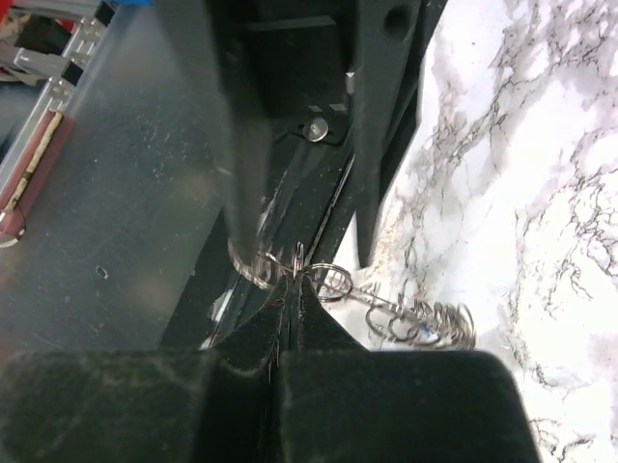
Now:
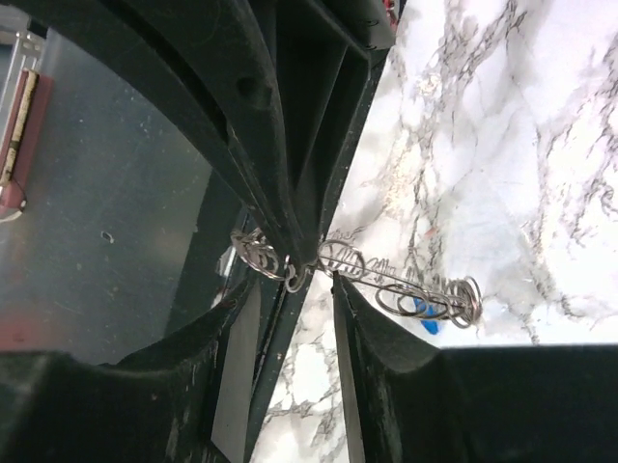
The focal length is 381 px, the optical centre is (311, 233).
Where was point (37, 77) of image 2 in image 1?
[62, 118]
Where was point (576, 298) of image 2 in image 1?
[550, 368]
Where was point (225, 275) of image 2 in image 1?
[216, 320]
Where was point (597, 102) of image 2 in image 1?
[565, 194]
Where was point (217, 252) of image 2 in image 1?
[212, 296]
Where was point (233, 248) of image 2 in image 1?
[228, 293]
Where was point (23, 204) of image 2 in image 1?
[22, 232]
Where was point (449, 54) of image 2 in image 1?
[441, 140]
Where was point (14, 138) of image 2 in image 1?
[28, 169]
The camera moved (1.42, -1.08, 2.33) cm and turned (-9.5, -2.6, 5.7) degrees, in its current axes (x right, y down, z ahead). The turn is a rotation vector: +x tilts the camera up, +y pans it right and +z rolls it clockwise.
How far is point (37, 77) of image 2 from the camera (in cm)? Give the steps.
In image 1: (62, 118)
Lens distortion: small
Corrected for the turn = (62, 118) rotated by (9.5, 2.6, -5.7) degrees = (58, 76)
Parallax in x = 58 - 37 = 21 px
Pixels from centre = 58 - 311 = -253 px
Depth = (focal length · move right - pixels from centre · move ahead) / parallax = (381 · 1.42 - (-253) · 2.33) / 21 = (541.02 - (-589.49)) / 21 = 1130.51 / 21 = 53.8 cm
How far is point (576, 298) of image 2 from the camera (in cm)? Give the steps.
In image 1: (550, 368)
Lens distortion: small
Corrected for the turn = (550, 368) rotated by (9.5, 2.6, -5.7) degrees = (574, 279)
Parallax in y = 279 - 298 = -19 px
Pixels from centre = 279 - 233 = 46 px
Depth = (focal length · move down - pixels from centre · move ahead) / parallax = (381 · (-1.08) - 46 · 2.33) / (-19) = (-411.48 - 107.18) / (-19) = -518.66 / (-19) = 27.3 cm
